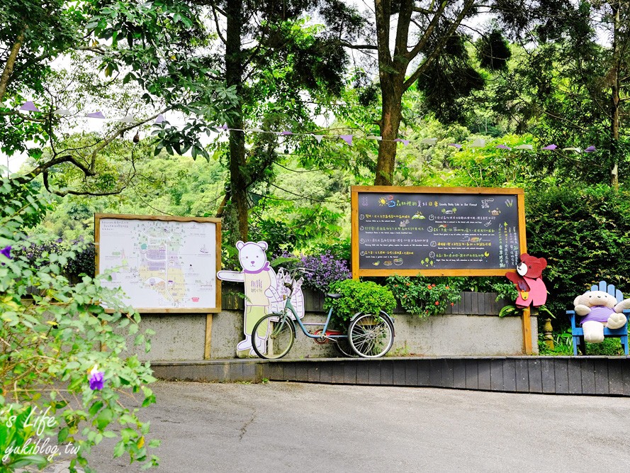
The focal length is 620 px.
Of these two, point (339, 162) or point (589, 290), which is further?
point (339, 162)

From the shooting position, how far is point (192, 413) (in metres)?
5.26

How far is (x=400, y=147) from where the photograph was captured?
1268 centimetres

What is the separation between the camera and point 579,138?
37.8ft

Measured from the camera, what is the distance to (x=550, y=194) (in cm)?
918

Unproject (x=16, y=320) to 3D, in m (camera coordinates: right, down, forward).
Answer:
(-1.04, 0.29, 2.13)

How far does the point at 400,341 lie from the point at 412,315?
37 cm

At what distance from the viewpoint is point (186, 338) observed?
24.0 feet

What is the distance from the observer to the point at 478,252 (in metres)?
8.37

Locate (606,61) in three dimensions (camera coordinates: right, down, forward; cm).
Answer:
(463, -278, 987)

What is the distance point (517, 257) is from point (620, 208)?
1.77 m

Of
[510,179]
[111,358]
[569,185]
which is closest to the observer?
[111,358]

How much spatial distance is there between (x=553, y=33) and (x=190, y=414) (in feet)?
26.1

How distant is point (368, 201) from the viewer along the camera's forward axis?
8265 mm

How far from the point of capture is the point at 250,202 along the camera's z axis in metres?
11.2

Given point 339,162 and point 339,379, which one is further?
point 339,162

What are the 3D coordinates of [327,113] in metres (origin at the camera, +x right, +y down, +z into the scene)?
(0.22, -2.28, 11.48)

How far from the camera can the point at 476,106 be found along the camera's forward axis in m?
11.1

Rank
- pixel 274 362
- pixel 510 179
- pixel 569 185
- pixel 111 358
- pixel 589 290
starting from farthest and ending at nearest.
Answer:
1. pixel 510 179
2. pixel 569 185
3. pixel 589 290
4. pixel 274 362
5. pixel 111 358

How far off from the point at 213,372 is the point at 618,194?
20.6 feet

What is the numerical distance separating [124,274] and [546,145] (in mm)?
8140

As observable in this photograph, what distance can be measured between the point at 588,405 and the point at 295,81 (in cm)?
653
